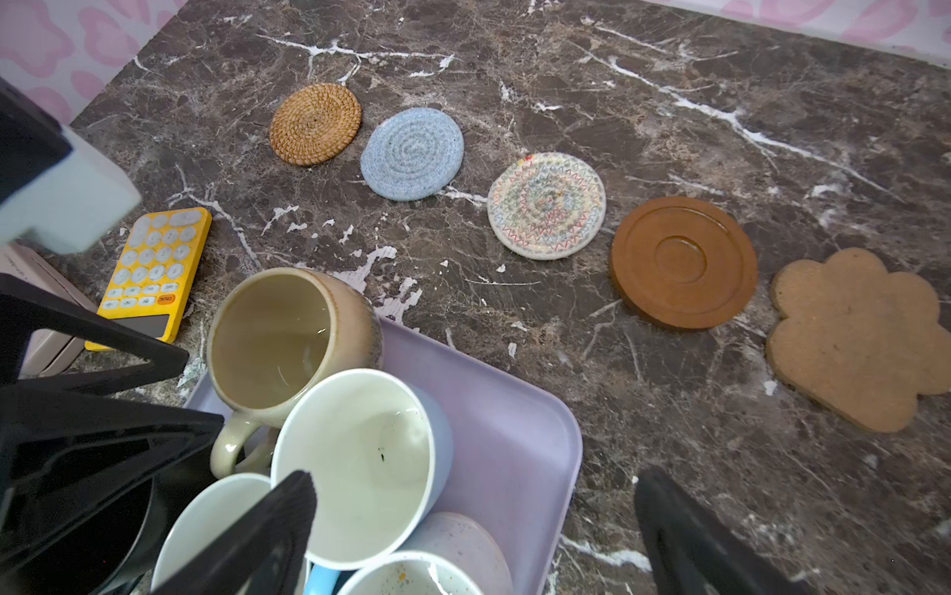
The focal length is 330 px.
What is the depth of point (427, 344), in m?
0.281
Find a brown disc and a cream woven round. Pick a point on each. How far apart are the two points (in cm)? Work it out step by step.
Brown disc: at (685, 273), depth ≈ 27.0 cm
Cream woven round: at (546, 197), depth ≈ 30.7 cm
Offset in the image plane ≈ 12.5 cm
Depth offset = 30.7 - 27.0 = 3.7 cm
Straight-line distance = sqrt(offset in the image plane^2 + depth offset^2) = sqrt(12.5^2 + 3.7^2) = 13.0 cm
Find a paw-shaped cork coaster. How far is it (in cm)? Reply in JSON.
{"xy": [860, 343], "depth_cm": 24.0}
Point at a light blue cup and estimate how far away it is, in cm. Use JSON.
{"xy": [394, 426], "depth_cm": 26.4}
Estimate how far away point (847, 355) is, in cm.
23.9
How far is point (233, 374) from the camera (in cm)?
21.3
